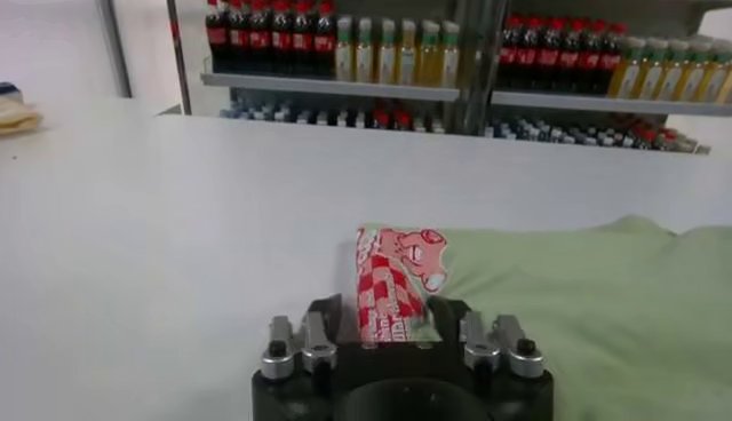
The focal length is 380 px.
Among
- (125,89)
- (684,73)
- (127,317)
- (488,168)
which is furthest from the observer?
(125,89)

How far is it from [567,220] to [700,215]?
5.89 inches

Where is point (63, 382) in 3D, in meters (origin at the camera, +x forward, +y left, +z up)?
(0.176, 0.143, -0.078)

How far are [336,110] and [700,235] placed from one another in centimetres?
138.7

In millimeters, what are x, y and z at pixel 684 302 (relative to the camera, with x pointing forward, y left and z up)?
(248, -211, -57)

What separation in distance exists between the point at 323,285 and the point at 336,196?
0.131m

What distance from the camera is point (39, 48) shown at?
1.863m

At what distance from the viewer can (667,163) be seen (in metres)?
0.511

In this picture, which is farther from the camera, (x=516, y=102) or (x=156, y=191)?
(x=516, y=102)

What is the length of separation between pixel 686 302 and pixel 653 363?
0.073 meters

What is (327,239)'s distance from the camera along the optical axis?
29.7 cm

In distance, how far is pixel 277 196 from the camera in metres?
0.355

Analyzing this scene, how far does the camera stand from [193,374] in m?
0.185

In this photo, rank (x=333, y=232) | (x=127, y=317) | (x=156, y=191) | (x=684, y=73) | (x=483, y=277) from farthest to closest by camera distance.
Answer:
(x=684, y=73) > (x=156, y=191) > (x=333, y=232) > (x=483, y=277) > (x=127, y=317)

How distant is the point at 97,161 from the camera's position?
1.296 ft

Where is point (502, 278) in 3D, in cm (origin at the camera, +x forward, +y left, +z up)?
(26.6, -9.6, -4.4)

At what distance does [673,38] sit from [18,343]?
5.920ft

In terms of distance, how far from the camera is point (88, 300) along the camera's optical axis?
0.731 ft

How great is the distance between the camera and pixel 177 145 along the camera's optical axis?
453 mm

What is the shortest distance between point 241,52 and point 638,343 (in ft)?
4.503

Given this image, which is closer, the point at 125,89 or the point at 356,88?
the point at 356,88

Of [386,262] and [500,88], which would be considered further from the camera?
[500,88]

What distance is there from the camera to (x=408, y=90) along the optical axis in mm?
1294
